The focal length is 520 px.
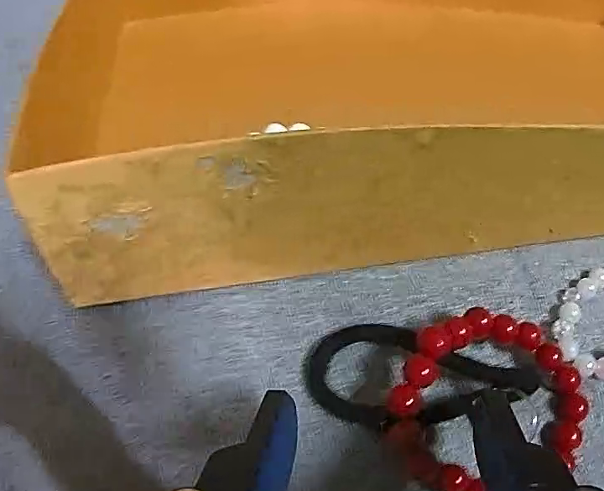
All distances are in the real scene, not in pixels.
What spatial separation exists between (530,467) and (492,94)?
20.6 centimetres

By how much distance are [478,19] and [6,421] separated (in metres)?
0.324

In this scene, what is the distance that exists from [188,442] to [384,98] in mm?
170

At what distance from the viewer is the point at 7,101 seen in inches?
9.23

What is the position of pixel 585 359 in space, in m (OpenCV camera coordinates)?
(0.092, 0.037, 0.147)

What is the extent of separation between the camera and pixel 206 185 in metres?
0.130

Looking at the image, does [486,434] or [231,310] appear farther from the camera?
[231,310]

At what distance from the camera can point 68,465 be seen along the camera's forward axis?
5.13 inches

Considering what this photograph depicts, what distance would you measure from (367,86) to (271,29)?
0.074 meters

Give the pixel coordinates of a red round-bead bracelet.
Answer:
(405, 400)

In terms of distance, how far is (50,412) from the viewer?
140 millimetres

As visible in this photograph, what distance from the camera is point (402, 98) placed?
23.1cm

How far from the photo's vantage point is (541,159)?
5.57 inches

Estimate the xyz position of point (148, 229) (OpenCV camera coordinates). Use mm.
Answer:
(-43, -5, 139)

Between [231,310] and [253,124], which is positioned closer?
[231,310]

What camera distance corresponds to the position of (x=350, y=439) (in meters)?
0.138

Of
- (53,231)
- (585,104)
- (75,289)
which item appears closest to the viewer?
(53,231)

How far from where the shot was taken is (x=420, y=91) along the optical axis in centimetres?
23.6
